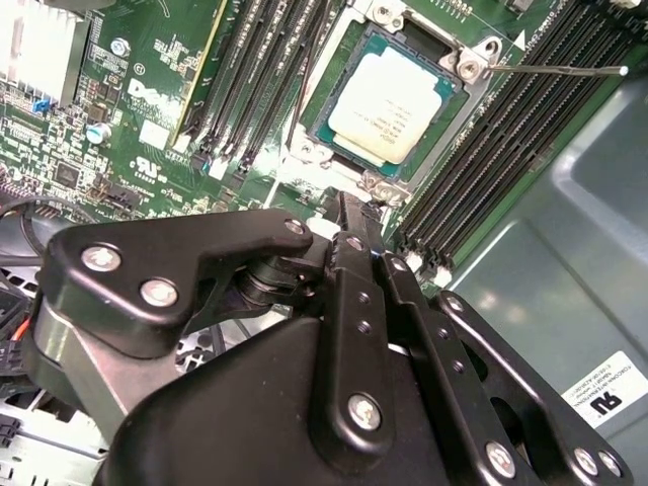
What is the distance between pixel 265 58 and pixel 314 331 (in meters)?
0.145

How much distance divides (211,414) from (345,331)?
1.20 inches

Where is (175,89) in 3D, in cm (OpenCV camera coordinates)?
(-7.1, -7.3, 19.4)

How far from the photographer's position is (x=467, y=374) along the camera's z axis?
84mm

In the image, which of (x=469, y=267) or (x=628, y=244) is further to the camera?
(x=469, y=267)

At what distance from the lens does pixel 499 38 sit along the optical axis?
0.178 m

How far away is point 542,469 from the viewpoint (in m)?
0.082

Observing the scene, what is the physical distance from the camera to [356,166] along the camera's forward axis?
0.677 ft

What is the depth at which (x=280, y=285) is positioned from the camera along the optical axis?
0.110m

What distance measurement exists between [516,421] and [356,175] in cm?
13.8

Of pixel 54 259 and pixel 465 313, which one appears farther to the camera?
pixel 465 313

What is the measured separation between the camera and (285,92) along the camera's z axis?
0.628 ft

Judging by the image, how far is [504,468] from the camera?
0.213 ft

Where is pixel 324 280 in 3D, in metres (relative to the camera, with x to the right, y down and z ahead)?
(0.001, 0.011, 0.107)

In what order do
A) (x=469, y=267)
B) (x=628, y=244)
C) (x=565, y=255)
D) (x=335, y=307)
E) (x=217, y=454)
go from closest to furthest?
(x=217, y=454), (x=335, y=307), (x=628, y=244), (x=565, y=255), (x=469, y=267)

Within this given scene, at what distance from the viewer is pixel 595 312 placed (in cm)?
15.0

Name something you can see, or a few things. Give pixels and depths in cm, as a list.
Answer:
- cpu (389, 98): 18.5 cm
- thin locking lever (557, 68): 13.8 cm
